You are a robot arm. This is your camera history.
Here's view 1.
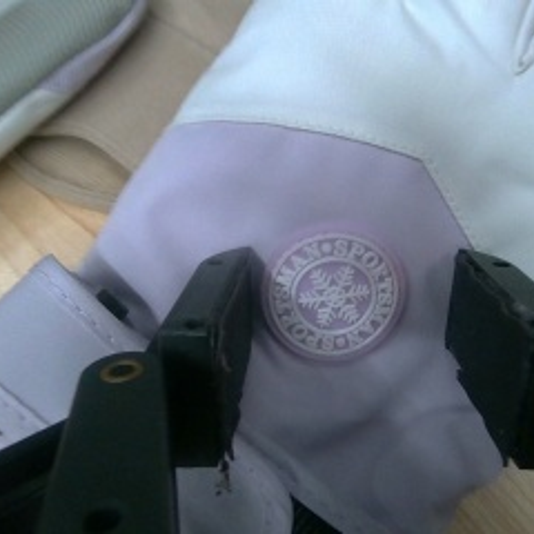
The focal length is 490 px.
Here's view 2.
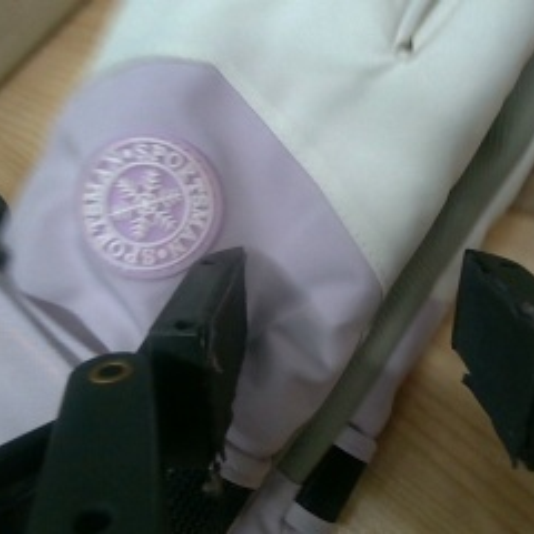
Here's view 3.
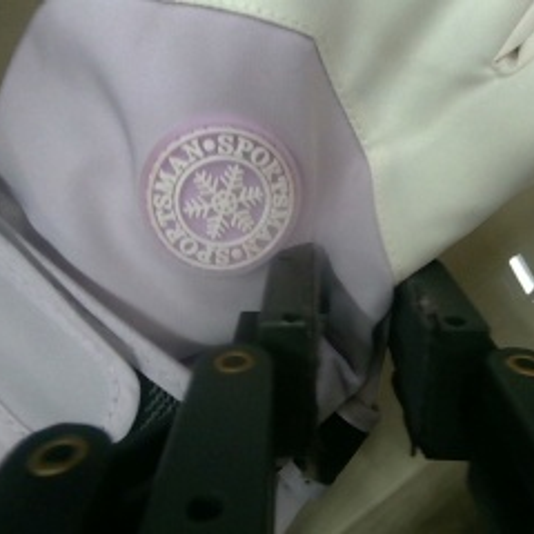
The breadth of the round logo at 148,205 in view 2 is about 32 mm.
